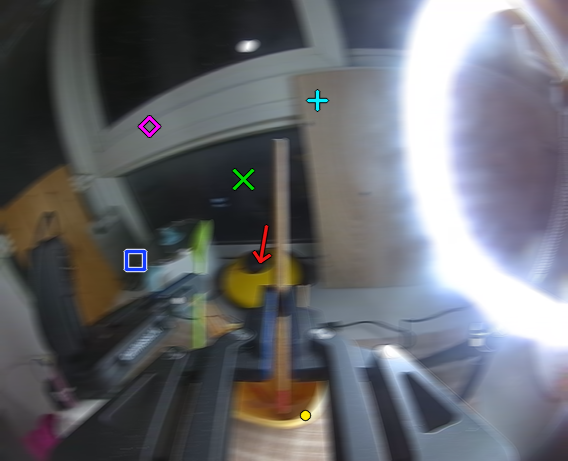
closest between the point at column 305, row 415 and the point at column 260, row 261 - The point at column 305, row 415
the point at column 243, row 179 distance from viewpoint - 49 centimetres
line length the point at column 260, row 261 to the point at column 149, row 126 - 39 centimetres
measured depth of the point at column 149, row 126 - 38 centimetres
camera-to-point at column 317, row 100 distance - 28 centimetres
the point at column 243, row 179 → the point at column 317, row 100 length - 26 centimetres
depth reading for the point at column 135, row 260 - 63 centimetres
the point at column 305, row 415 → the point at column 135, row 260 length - 72 centimetres
